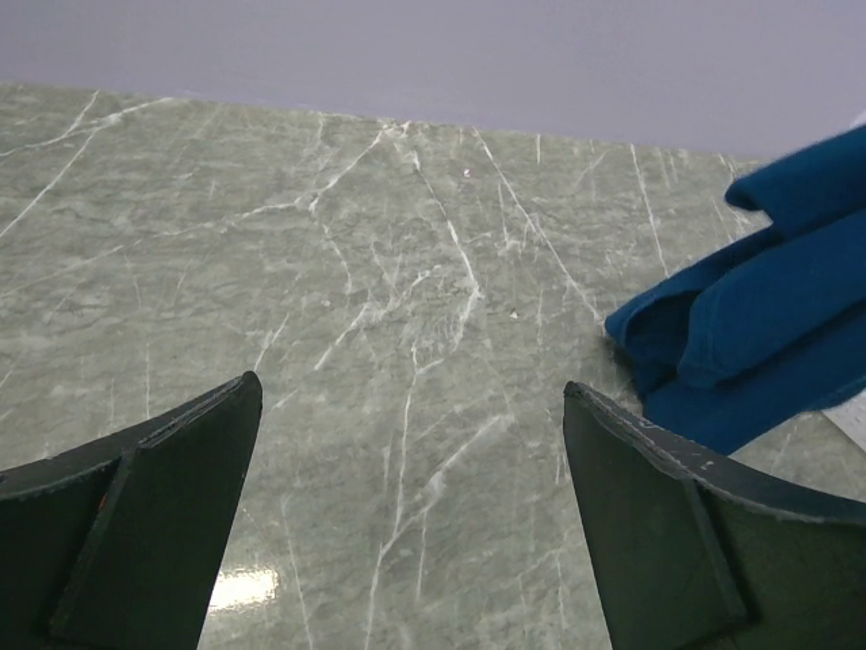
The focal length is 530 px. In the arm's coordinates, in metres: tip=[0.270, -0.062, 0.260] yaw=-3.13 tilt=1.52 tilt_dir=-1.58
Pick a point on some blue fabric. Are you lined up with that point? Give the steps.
Blue fabric: at (735, 362)
Going straight down, the gripper lands at: (325, 575)
Offset right in the picture ≈ 0.264 m
Offset up in the picture ≈ 0.133 m
Picture right, in the arm's axes = (cos(yaw), sin(yaw)) = (cos(-3.13), sin(-3.13)) = (-1.000, -0.012)
Picture up, in the arm's axes = (-sin(yaw), cos(yaw)) = (0.012, -1.000)
Move = offset right · picture right + offset up · picture up = 0.264 · (-1.000, -0.012) + 0.133 · (0.012, -1.000) = (-0.262, -0.136) m
Goal = tip + move = (0.270, -0.062) + (-0.262, -0.136) = (0.008, -0.198) m
Distance to move = √((-0.262)² + (-0.136)²) = 0.295 m
Lined up (within 0.02 m)? 0.295 ≥ 0.02, so no
